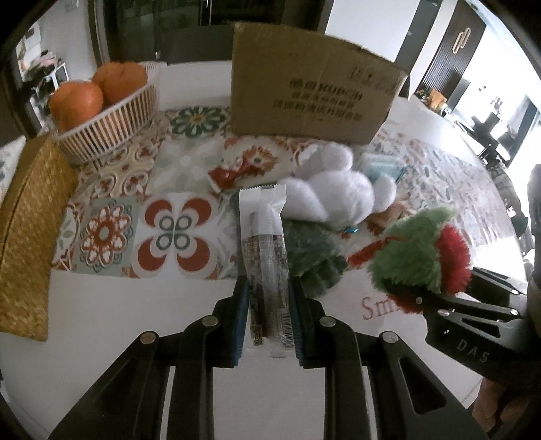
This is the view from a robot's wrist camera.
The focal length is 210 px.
Along the optical axis, pixel (169, 218) lies beyond pixel (281, 296) by 8.9 cm.
The camera is separated from pixel (390, 278) by 12.0 cm.
Between pixel (359, 206) and pixel (285, 330), the one more in the foreground is pixel (285, 330).
